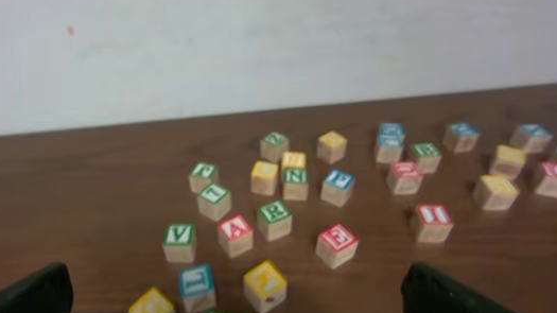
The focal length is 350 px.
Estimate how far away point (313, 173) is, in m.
0.48
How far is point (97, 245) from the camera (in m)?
0.40
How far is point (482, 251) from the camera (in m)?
0.37
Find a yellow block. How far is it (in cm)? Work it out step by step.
Position in the image: (265, 279)
Edge pixels: (255, 268), (275, 292)
Size in the image = √((275 - 255)² + (292 - 268)²) = 31 px
Physical size ≈ 2.9 cm
Depth = focal length · physical size / size in the image = 350 · 2.9 / 31 = 32.7 cm
